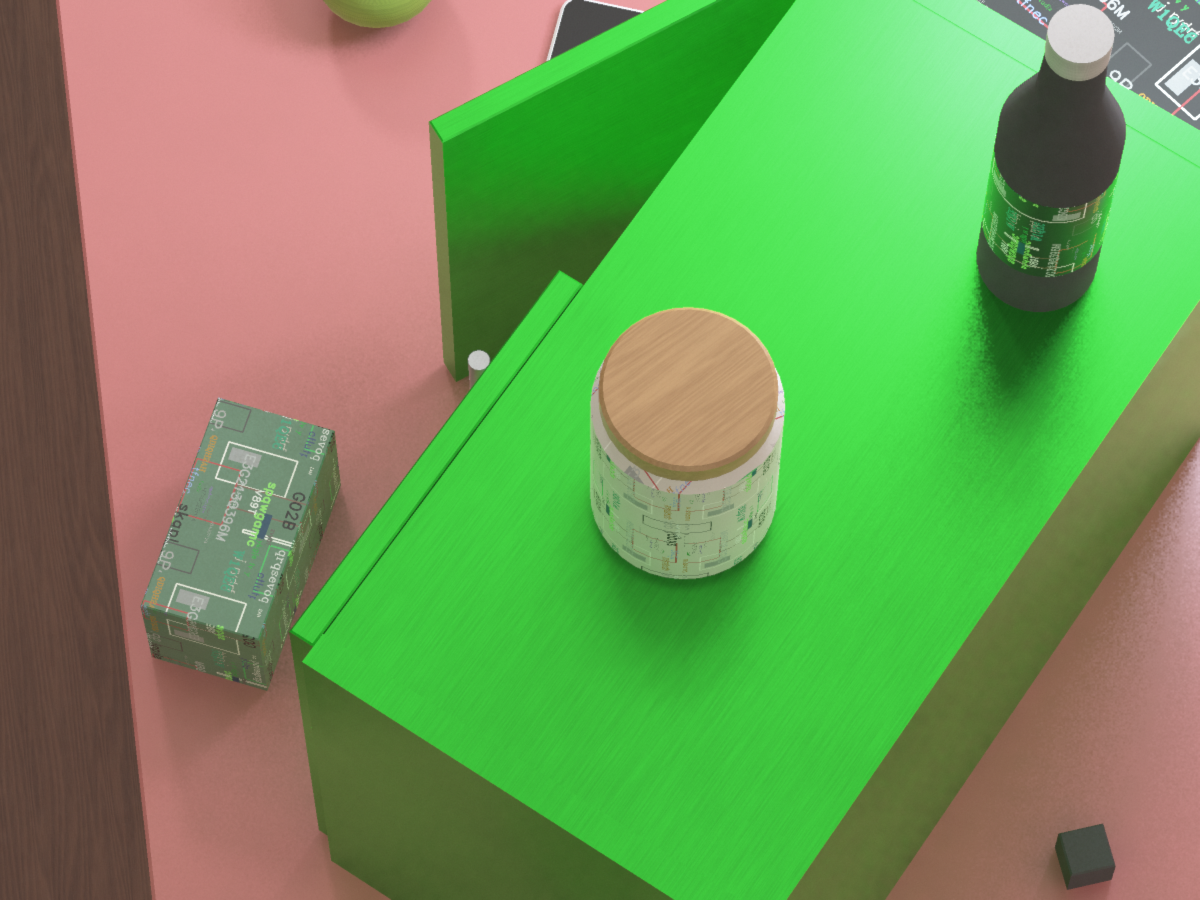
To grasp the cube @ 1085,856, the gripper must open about 3 centimeters.
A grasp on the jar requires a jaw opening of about 9 centimeters.
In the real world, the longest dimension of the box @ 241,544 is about 14 centimeters.
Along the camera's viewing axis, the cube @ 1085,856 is 258 centimeters out.
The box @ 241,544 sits 259 centimeters from the camera.
